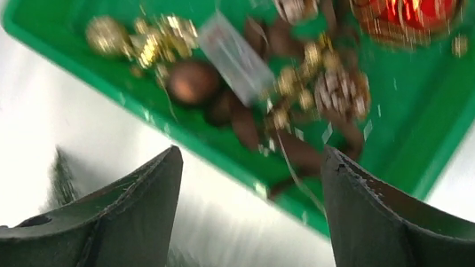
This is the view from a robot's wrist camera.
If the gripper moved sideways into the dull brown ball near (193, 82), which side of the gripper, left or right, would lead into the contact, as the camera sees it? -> Left.
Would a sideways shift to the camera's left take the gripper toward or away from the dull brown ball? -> Toward.
